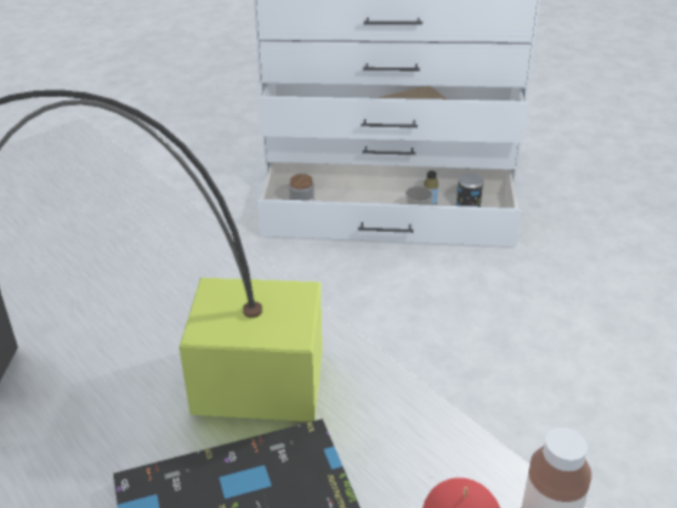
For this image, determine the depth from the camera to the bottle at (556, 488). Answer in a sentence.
The distance from the camera to the bottle at (556, 488) is 0.637 m.

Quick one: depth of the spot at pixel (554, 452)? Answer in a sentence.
Measured from the camera, the spot at pixel (554, 452) is 0.629 m away.

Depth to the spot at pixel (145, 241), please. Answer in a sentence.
The spot at pixel (145, 241) lies at roughly 0.997 m from the camera.

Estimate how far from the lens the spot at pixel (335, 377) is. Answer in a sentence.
The estimated depth of the spot at pixel (335, 377) from the camera is 0.820 m.

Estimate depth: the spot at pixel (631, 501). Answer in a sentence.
The spot at pixel (631, 501) sits 1.728 m from the camera.

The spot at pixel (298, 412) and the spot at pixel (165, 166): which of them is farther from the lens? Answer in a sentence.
Measured from the camera, the farther of the spot at pixel (298, 412) and the spot at pixel (165, 166) is the spot at pixel (165, 166).

